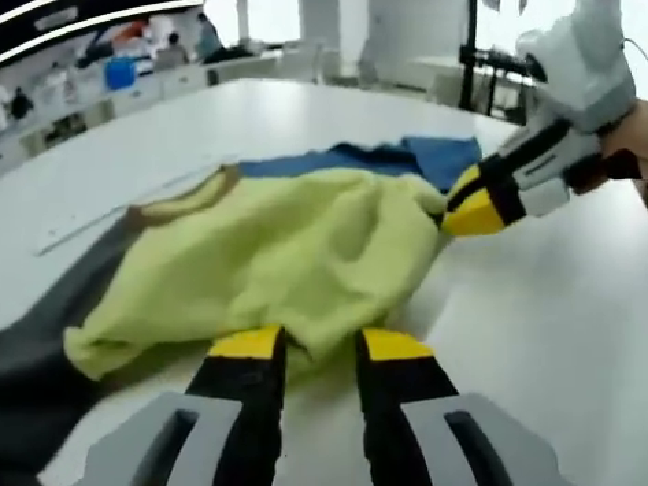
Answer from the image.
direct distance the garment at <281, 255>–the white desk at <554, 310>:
18.2 centimeters
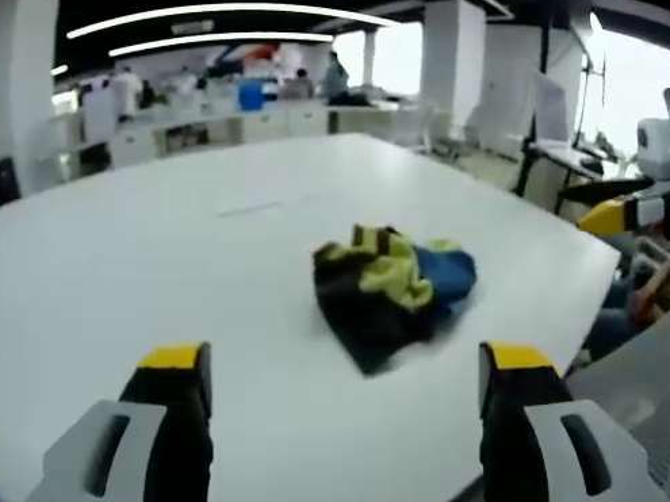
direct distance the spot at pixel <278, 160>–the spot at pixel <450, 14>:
423.8 centimeters
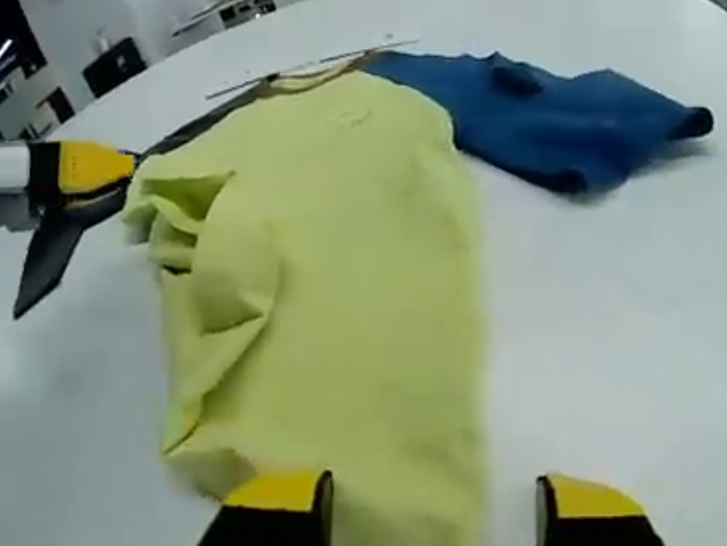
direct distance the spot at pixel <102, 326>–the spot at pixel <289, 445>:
18.1 centimeters
